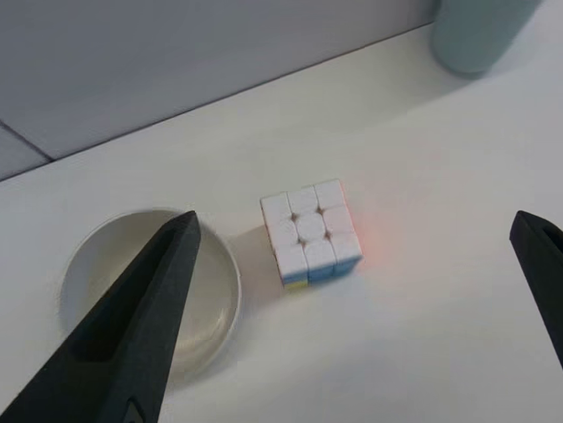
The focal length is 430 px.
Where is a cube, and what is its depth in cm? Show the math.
Pixel: (314, 243)
Edges: (271, 245), (352, 222)
Apparent span = √((352 − 271)² + (245 − 222)²) = 84 px
Physical span ≈ 5.6 cm
Depth = focal length × physical span ÷ apparent span = 430 × 5.6 ÷ 84 = 28.7 cm
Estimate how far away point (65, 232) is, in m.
0.344
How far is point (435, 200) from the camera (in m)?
0.361
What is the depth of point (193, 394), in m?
0.315
